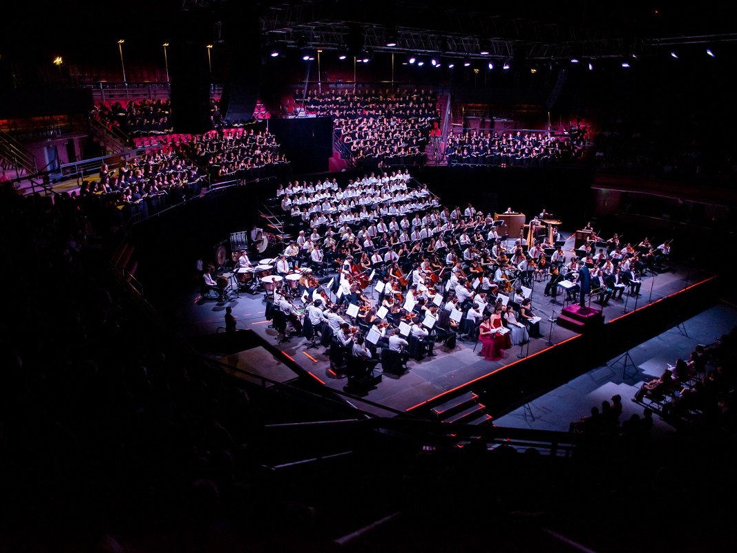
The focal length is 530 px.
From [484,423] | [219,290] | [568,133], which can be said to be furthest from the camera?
[568,133]

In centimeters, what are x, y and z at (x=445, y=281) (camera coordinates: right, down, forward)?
(223, 15, 1543)

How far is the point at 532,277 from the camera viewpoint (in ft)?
59.6

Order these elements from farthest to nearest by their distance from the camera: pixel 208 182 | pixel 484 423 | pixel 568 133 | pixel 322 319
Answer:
1. pixel 568 133
2. pixel 208 182
3. pixel 322 319
4. pixel 484 423

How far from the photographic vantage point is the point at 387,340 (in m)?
12.1

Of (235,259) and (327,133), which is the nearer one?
(235,259)

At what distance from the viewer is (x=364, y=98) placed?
28.6 m

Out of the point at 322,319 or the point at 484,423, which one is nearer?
the point at 484,423

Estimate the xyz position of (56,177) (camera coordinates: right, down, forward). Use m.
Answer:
(-9.52, -3.00, 16.30)

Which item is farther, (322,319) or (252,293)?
(252,293)

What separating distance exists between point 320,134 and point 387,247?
33.2 ft

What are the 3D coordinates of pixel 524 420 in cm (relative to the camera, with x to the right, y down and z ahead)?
(349, 322, 1194)

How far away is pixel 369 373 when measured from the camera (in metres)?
11.1

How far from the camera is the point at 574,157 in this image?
25.2m

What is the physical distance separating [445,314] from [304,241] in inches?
241

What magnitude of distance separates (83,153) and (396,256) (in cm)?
1206

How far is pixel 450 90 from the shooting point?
30320 mm

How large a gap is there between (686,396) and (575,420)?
2381mm

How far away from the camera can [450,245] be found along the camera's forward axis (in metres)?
18.4

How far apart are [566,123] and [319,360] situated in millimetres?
21866

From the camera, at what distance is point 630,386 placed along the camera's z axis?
1347 centimetres

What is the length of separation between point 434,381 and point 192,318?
6.86 m

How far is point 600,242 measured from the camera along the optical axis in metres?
19.2
